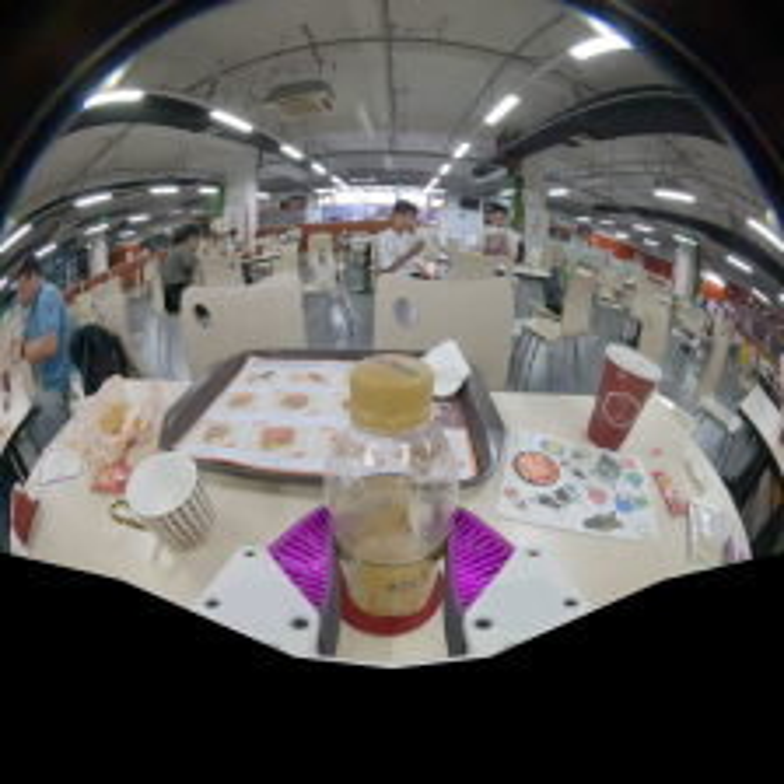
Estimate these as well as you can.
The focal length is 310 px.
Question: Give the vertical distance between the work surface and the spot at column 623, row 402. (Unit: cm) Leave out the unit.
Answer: 8

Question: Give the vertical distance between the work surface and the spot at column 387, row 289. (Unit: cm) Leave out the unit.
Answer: 9

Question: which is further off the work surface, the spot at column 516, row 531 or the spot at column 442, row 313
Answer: spot at column 442, row 313

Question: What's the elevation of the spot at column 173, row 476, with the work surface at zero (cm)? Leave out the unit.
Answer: 4

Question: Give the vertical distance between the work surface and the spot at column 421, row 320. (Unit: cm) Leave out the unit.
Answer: 3

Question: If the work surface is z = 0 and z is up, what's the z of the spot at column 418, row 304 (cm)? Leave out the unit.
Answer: 6

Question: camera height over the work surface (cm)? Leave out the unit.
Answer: 23

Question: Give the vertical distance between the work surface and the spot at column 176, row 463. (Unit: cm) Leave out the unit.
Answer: 5

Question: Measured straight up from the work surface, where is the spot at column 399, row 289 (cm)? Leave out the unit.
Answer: 9

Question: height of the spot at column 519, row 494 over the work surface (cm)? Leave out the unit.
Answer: 0

